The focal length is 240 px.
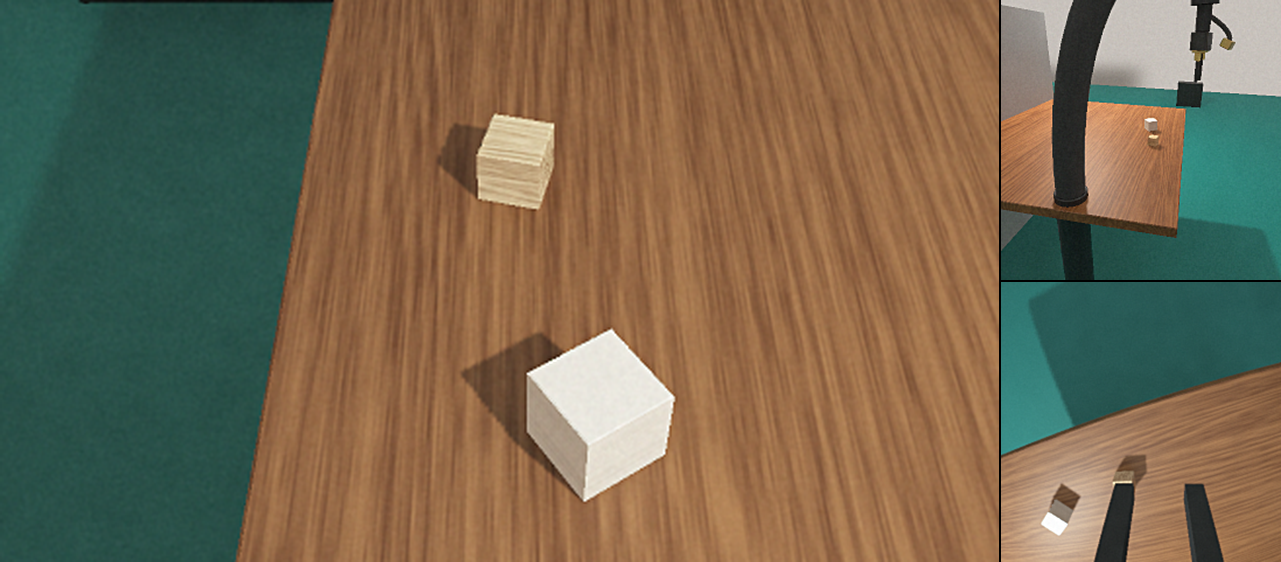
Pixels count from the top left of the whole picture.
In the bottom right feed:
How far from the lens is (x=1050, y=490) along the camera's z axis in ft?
1.521

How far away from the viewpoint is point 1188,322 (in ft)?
3.103

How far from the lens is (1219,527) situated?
0.466 metres

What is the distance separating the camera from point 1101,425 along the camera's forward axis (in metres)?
0.408

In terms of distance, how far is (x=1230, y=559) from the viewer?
501mm

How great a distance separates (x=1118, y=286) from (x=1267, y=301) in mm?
675

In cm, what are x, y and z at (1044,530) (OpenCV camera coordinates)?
(-24.4, 26.0, 50.7)

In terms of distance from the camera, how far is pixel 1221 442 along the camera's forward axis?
40.2 cm

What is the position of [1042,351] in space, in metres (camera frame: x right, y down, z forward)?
(-0.476, -0.339, 1.031)

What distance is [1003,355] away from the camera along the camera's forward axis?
41.24 inches

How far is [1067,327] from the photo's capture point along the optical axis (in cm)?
99.0

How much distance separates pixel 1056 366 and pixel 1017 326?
0.306 m

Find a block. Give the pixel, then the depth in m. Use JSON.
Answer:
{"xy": [1124, 477], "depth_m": 0.410}
